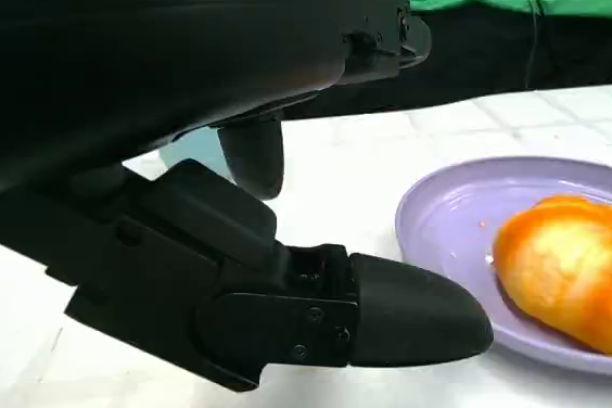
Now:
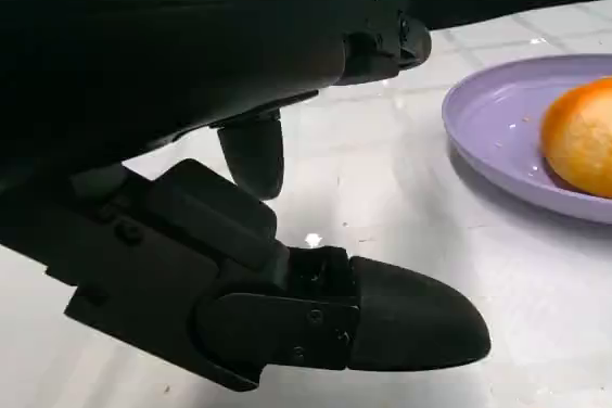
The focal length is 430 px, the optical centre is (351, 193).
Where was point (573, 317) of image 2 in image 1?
out of view
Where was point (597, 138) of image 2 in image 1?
[548, 270]
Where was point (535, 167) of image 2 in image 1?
[489, 286]
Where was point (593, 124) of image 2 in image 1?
[544, 254]
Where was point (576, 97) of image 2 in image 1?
[527, 221]
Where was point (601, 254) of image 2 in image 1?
[554, 402]
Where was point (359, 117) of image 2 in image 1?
[315, 211]
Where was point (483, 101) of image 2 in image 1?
[440, 202]
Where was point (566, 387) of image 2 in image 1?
out of view
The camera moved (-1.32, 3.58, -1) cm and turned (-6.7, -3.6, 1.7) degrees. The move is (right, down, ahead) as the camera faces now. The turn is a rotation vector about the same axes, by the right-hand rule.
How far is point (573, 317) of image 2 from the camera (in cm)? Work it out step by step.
Match in image 1: out of view, so can't triangulate
Estimated depth ≈ 16.0 cm
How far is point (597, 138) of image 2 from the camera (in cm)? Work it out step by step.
Match in image 1: (548, 270)
Lens distortion: small
Without the rotation = (548, 270) rotated by (6.7, 3.6, -1.7) degrees = (580, 214)
Parallax in y = 214 - 138 = 76 px
Pixels from centre = 214 - 193 = 21 px
Depth = (focal length × move down - pixels from centre × move ahead) / parallax = (430 × 3.58 - 21 × (-1)) / 76 = (1539.4 - (-21)) / 76 = 1560.4 / 76 = 20.5 cm
